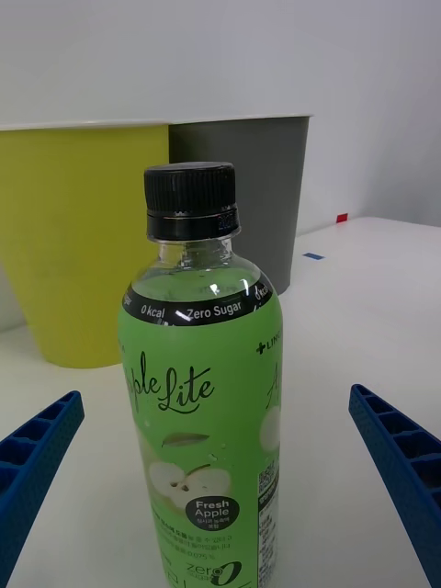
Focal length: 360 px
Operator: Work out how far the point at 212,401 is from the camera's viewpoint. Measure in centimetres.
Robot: The camera is 11.8 cm from the point at 212,401.
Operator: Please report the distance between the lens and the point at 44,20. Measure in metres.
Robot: Somewhere near 0.394 m.
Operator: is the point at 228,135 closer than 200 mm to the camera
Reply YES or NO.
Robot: NO.
